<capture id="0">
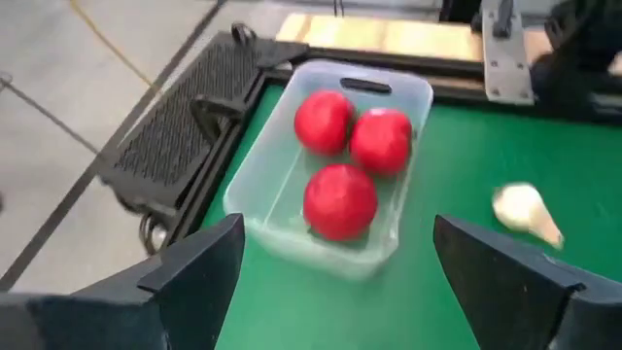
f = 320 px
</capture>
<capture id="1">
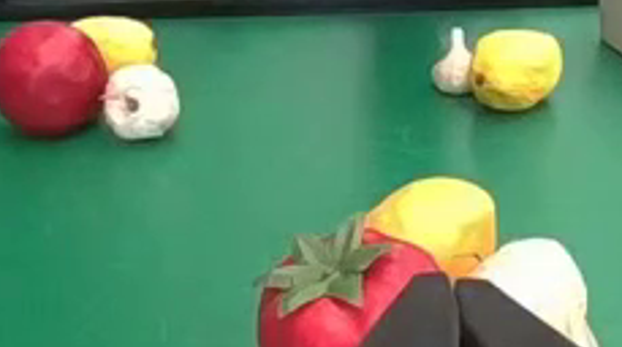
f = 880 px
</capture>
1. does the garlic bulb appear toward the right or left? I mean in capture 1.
Left.
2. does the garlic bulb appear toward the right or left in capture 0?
Right.
